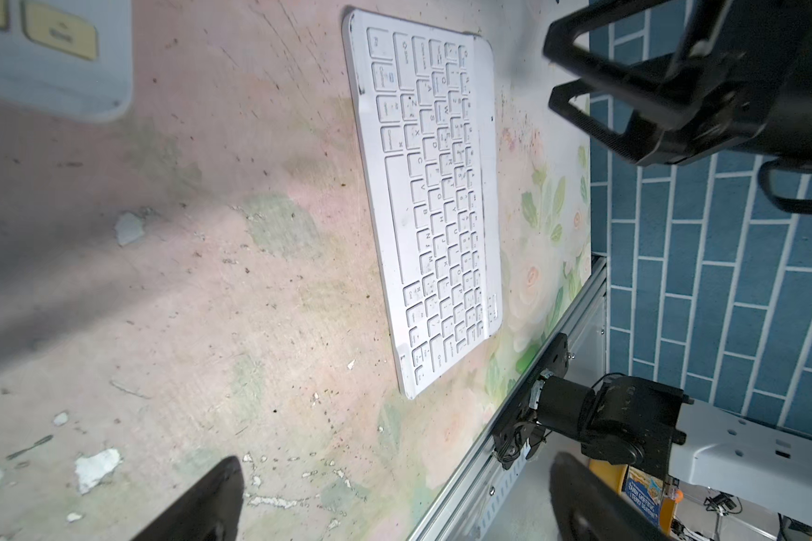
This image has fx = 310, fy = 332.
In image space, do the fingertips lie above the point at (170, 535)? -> yes
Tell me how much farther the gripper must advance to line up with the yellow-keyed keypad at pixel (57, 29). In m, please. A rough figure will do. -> 0.04 m
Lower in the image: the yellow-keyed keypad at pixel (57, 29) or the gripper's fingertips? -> the gripper's fingertips
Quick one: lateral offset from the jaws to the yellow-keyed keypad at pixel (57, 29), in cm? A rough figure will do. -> left 9 cm
